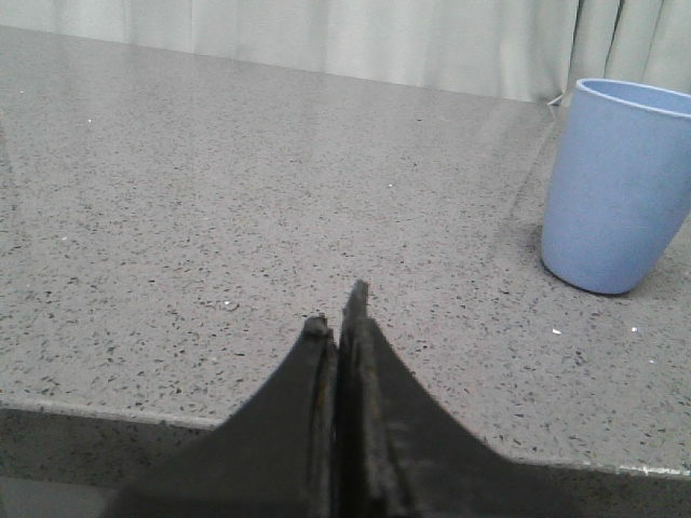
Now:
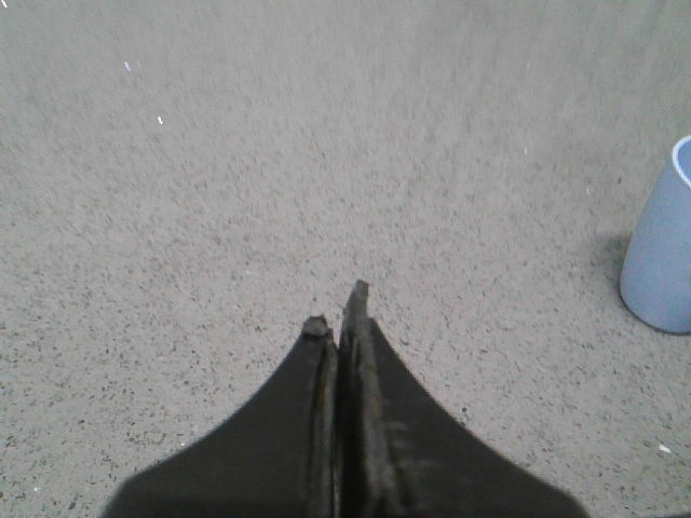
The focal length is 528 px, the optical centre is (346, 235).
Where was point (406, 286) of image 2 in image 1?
[503, 255]
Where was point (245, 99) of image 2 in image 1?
[342, 124]
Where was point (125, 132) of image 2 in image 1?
[231, 123]
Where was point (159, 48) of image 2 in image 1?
[268, 87]
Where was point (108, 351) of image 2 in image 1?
[190, 240]
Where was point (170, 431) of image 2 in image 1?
[245, 304]
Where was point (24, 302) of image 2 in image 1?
[114, 197]
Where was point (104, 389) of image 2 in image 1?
[180, 264]
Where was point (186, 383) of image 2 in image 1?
[266, 276]
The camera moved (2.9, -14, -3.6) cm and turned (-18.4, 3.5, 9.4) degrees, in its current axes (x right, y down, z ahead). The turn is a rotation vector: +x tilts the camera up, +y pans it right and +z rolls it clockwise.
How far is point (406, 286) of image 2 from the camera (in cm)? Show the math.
Same point in image 1: (503, 255)
Lens distortion: small
Corrected for the turn = (503, 255) rotated by (18.4, -3.5, -9.4) degrees = (462, 58)
Shift in y = 58 - 286 = -228 px
Pixels from centre = 58 - 235 = -177 px
Depth = (focal length · move down - pixels from centre · move ahead) / shift = (528 · (-14) - (-177) · (-3.6)) / (-228) = (-7392 - 637.2) / (-228) = -8029.2 / (-228) = 35.2 cm
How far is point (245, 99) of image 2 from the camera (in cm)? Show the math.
Same point in image 1: (342, 124)
Lens distortion: small
Corrected for the turn = (342, 124) rotated by (18.4, -3.5, -9.4) degrees = (271, -68)
Shift in y = -68 - 99 = -167 px
Pixels from centre = -68 - 235 = -303 px
Depth = (focal length · move down - pixels from centre · move ahead) / shift = (528 · (-14) - (-303) · (-3.6)) / (-167) = (-7392 - 1090.8) / (-167) = -8482.8 / (-167) = 50.8 cm
